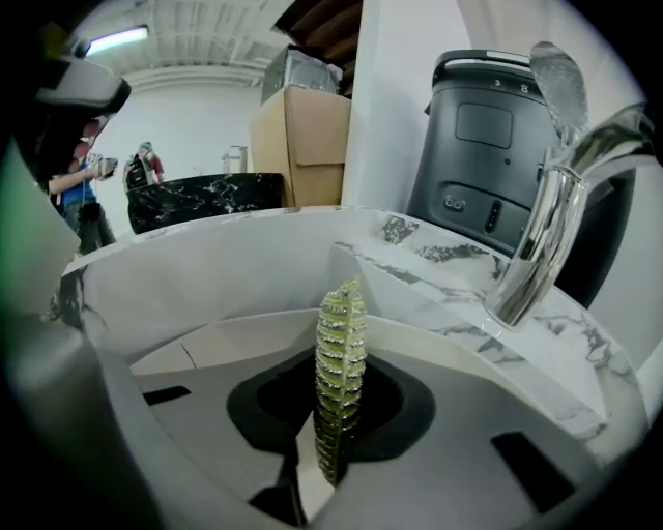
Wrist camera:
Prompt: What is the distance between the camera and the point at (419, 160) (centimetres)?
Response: 70.6 cm.

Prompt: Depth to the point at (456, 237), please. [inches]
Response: 6.1 in.

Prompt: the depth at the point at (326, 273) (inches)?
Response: 7.9 in.

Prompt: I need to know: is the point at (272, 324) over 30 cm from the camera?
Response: No.

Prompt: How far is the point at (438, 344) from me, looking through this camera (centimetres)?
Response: 11.0 cm.

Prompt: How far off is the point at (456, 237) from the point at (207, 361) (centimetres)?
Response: 29.4 cm.

